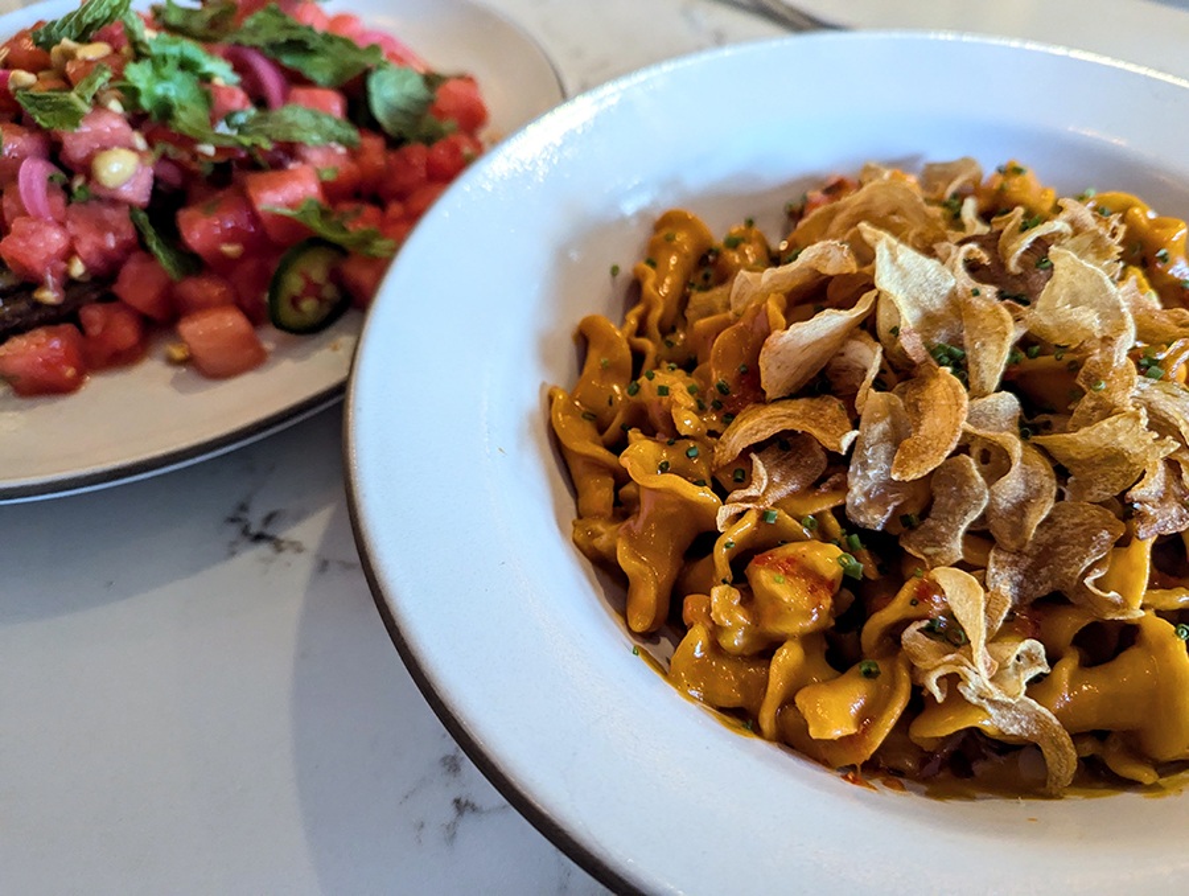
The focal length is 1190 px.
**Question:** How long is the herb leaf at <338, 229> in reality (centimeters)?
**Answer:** My estimate is 4 cm.

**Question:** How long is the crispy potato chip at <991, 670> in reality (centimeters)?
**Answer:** My estimate is 5 cm.

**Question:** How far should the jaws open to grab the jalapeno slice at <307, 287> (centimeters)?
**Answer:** My estimate is 3 cm.

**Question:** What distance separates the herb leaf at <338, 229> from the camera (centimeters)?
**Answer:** 33 cm or so.

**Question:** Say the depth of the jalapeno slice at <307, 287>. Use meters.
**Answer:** 0.33 m or so.

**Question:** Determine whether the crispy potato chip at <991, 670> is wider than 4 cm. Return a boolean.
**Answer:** false

